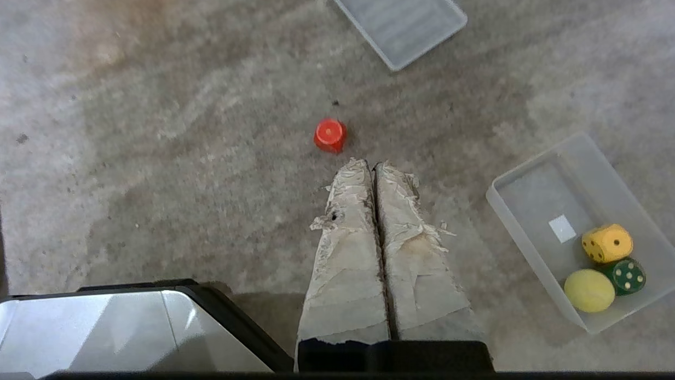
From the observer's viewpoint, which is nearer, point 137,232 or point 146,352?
point 146,352

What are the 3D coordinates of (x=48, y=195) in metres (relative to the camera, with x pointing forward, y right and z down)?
(0.732, -0.603, 0.012)

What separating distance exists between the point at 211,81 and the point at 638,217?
81.4 cm

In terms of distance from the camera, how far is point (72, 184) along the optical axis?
0.73 m

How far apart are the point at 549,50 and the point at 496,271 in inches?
17.49

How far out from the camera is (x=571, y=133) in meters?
0.64

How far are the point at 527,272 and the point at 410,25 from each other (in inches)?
20.70

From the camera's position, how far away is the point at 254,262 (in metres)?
0.66

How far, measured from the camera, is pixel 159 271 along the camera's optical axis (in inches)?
26.59

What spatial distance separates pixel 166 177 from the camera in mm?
711

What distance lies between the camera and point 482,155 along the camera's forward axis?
65.1 cm

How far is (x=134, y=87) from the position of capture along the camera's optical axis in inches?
29.95

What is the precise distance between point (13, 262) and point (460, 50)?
1.00 meters

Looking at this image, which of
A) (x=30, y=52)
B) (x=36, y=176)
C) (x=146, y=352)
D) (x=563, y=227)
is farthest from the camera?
(x=30, y=52)

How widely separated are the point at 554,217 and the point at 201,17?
2.712 ft

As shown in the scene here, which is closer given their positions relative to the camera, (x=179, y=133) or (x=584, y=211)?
(x=584, y=211)

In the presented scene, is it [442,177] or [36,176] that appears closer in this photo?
[442,177]

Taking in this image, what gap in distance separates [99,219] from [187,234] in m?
0.19

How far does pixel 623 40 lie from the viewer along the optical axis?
669 mm

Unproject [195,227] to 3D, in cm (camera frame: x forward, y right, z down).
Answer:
(68.4, -27.8, 7.3)

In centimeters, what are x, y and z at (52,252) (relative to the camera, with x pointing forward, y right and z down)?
(70.7, -57.6, 12.7)

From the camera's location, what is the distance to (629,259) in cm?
54.2

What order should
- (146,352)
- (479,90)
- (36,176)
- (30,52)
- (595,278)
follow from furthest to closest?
(30,52), (36,176), (479,90), (595,278), (146,352)
